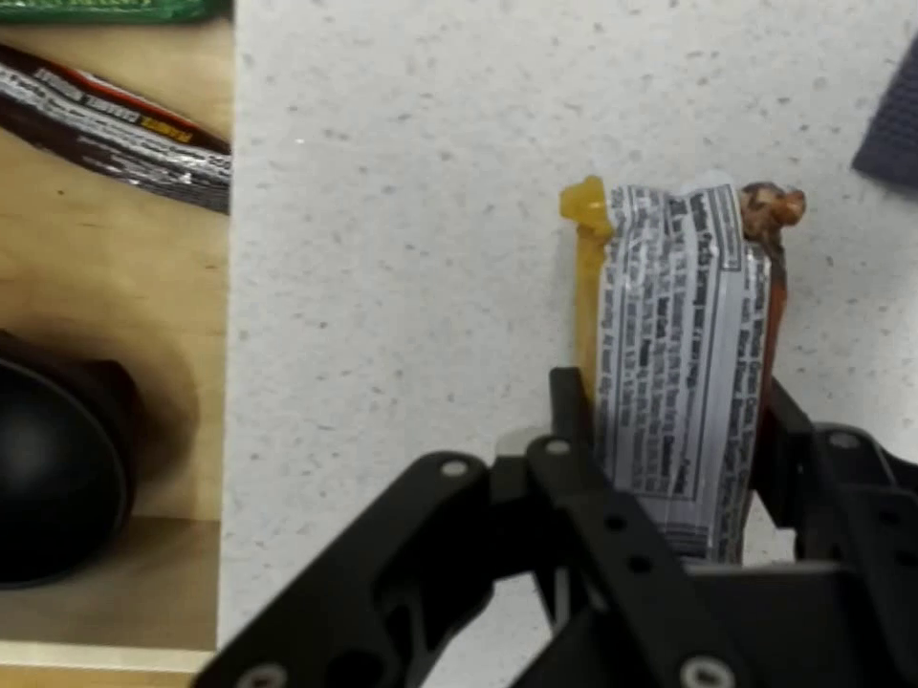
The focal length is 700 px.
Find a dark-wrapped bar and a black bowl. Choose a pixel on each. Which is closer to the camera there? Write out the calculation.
Dark-wrapped bar: pixel (97, 129), depth ≈ 28.0 cm
Black bowl: pixel (10, 459), depth ≈ 34.2 cm
Comparison: 28.0 < 34.2
Closer: dark-wrapped bar
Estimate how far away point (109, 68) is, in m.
0.296
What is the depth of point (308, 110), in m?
0.170
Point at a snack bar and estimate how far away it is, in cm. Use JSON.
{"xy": [680, 307], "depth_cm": 13.8}
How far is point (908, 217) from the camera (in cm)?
20.1
